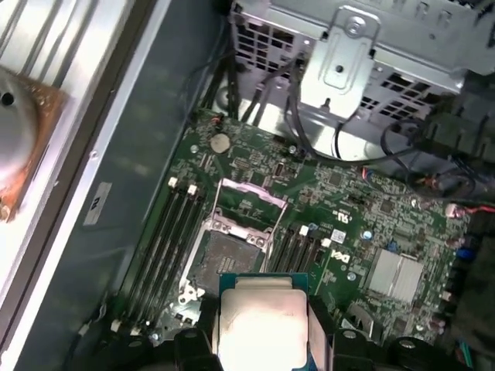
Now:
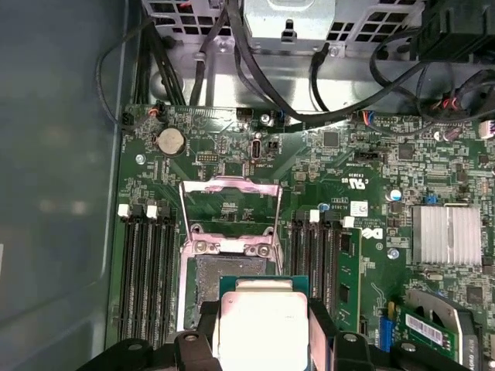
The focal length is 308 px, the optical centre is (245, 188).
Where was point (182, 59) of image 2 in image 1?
[246, 82]
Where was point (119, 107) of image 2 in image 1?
[191, 107]
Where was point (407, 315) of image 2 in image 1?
[344, 319]
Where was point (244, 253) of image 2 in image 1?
[246, 239]
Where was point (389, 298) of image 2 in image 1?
[337, 306]
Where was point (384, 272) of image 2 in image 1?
[340, 287]
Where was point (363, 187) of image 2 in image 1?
[346, 221]
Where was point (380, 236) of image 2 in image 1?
[347, 261]
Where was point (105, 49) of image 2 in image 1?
[197, 66]
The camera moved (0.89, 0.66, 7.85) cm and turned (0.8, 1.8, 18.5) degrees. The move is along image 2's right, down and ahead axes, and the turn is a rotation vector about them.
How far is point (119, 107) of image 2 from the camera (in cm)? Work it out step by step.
In image 1: (191, 107)
Lens distortion: small
With the camera's turn undone = (191, 107) rotated by (-0.8, -1.8, -18.5) degrees = (159, 134)
Shift in x = 159 - 119 = 40 px
Pixels from centre = 159 - 245 = -86 px
Depth = (focal length · move right - pixels from centre · move ahead) / shift = (308 · 0.89 - (-86) · 7.85) / 40 = (274.12 - (-675.1)) / 40 = 949.22 / 40 = 23.7 cm
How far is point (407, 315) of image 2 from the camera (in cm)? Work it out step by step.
In image 1: (344, 319)
Lens distortion: small
With the camera's turn undone = (344, 319) rotated by (-0.8, -1.8, -18.5) degrees = (371, 286)
Shift in x = 371 - 407 = -36 px
Pixels from centre = 371 - 245 = 126 px
Depth = (focal length · move right - pixels from centre · move ahead) / shift = (308 · 0.89 - 126 · 7.85) / (-36) = (274.12 - 989.1) / (-36) = -714.98 / (-36) = 19.9 cm
